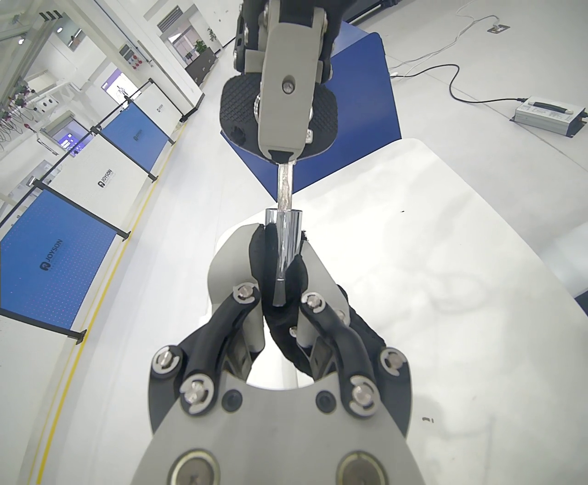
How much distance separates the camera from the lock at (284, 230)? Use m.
0.106 meters or so.
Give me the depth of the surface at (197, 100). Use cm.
It's 557.2 centimeters away.
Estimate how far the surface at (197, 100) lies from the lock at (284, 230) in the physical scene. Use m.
My estimate is 7.018 meters.
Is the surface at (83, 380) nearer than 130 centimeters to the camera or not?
no
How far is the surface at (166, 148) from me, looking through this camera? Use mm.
4711 millimeters or so.
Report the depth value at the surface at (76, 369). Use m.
Maybe 1.951 meters.
